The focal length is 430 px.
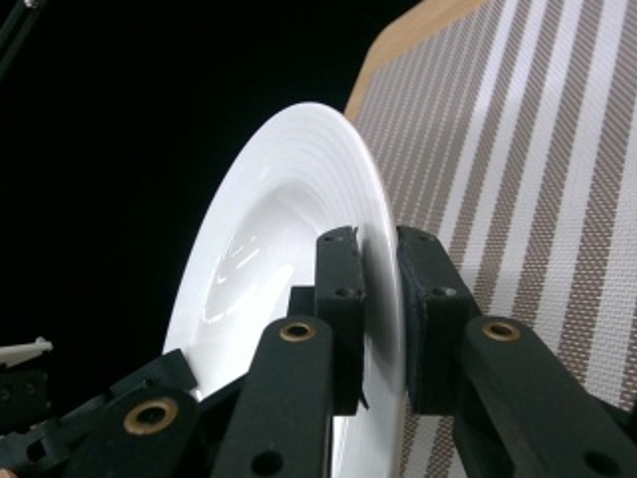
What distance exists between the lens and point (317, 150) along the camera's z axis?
163 millimetres

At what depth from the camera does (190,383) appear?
23.0 cm

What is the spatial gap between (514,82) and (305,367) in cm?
22.1

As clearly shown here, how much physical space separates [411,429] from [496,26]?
0.239 m

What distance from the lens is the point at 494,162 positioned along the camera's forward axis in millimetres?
217

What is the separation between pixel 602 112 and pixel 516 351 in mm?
157

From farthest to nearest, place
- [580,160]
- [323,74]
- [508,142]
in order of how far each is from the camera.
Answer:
[323,74] > [508,142] > [580,160]

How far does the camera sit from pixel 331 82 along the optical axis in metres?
1.166

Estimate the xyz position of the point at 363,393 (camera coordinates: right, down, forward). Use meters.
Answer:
(0.009, 0.032, 0.090)

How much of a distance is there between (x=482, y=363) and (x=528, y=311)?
0.118m

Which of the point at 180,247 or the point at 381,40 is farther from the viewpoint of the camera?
the point at 180,247

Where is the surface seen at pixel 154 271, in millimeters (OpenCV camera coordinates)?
(-380, 76, 1018)

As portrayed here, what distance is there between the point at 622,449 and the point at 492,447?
0.023 m

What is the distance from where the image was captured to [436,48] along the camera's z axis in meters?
0.314

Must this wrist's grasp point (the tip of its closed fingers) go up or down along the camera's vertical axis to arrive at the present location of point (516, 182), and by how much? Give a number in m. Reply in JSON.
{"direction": "up", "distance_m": 0.035}

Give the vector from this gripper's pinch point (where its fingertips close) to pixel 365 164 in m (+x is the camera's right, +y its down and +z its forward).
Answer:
(-0.002, -0.029, 0.004)

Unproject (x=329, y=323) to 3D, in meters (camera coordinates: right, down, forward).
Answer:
(0.002, 0.015, 0.079)

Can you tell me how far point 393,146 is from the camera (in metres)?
0.313

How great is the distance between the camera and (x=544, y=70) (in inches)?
8.34

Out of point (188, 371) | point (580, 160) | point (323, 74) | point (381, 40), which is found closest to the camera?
point (580, 160)

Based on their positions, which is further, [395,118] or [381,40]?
[381,40]

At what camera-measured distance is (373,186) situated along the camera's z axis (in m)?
0.109

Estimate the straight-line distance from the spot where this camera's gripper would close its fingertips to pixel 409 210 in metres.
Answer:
0.160

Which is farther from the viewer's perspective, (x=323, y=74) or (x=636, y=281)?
(x=323, y=74)

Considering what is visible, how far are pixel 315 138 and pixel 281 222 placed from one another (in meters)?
0.053

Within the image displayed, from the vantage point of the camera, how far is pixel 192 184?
3.383 ft

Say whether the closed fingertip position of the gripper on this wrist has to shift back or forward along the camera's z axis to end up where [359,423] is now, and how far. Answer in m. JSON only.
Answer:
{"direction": "back", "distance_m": 0.022}
